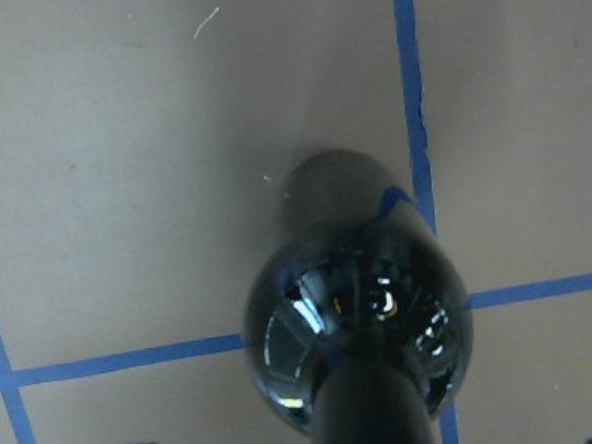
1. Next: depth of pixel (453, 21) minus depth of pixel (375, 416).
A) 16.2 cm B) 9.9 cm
A
